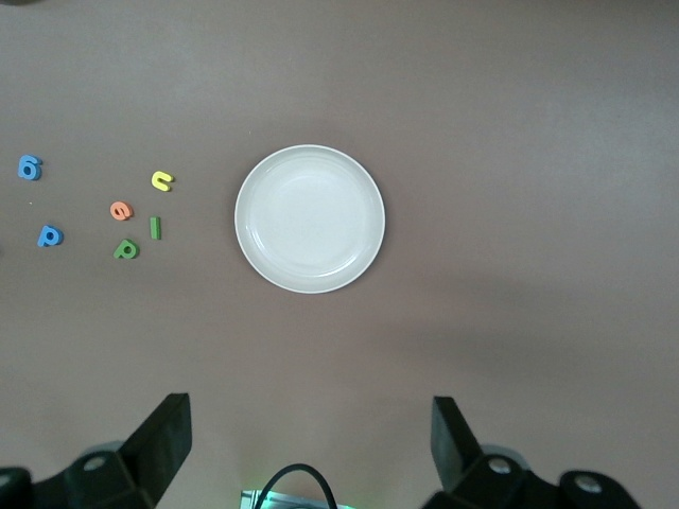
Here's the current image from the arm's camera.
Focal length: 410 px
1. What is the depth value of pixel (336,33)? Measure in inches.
Around 20.1 inches.
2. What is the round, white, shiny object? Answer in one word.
Plate
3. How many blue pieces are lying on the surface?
There are two blue pieces.
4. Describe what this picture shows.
A white plate sits on a plain greyish-brown surface with a few small colourful letter-like pieces to its left and black gripper parts along the bottom edge.
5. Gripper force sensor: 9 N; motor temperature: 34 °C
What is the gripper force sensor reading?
It reads 9 N.
